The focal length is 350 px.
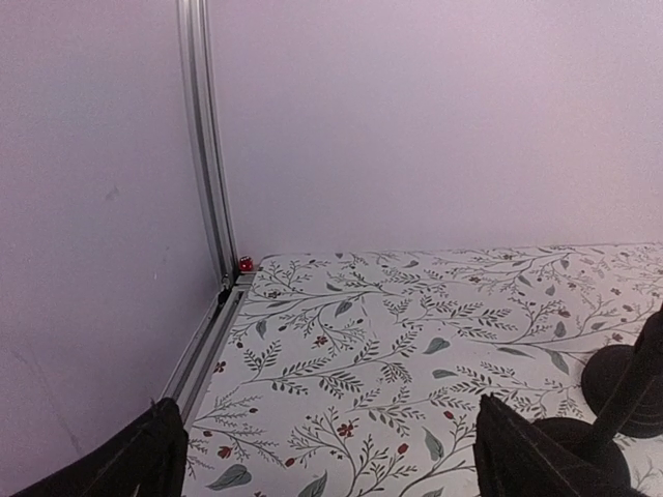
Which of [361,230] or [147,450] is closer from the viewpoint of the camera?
[147,450]

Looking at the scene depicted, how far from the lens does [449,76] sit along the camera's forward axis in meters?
0.413

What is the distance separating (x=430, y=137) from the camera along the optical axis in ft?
1.476

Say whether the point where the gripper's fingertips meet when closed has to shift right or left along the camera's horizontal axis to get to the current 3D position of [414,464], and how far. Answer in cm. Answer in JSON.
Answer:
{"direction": "right", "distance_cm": 6.3}

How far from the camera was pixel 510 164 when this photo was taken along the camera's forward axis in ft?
1.493

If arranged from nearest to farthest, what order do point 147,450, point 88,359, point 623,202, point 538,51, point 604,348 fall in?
point 147,450 → point 88,359 → point 604,348 → point 538,51 → point 623,202

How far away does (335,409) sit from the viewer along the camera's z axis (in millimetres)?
272

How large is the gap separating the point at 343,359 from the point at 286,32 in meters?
0.400

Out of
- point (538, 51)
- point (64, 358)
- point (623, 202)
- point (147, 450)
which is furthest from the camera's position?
point (623, 202)

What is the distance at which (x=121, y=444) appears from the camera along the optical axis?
0.064 meters

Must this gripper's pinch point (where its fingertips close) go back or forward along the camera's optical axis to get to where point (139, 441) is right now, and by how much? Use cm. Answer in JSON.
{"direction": "back", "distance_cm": 2.6}

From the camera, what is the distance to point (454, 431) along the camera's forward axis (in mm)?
240

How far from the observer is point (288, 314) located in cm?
39.8

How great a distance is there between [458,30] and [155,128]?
396mm

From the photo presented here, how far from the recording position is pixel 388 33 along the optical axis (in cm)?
39.6

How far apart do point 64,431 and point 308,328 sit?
0.854 ft

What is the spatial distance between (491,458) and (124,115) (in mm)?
372

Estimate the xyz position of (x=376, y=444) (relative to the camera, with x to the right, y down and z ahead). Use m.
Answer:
(0.037, 0.153, 0.237)

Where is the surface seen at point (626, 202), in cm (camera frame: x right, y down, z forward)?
(51.5, -7.1, 45.7)

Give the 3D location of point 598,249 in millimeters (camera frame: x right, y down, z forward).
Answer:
(457, 9, 477)

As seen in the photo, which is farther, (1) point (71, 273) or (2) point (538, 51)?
(2) point (538, 51)

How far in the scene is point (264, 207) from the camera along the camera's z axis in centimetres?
50.5

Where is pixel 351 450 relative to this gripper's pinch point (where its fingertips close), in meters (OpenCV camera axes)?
(0.017, 0.104, 0.140)

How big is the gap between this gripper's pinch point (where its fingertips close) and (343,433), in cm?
18.4

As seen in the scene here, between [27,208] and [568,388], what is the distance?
459mm

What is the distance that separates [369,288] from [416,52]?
31.4 cm

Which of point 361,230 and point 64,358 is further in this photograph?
point 361,230
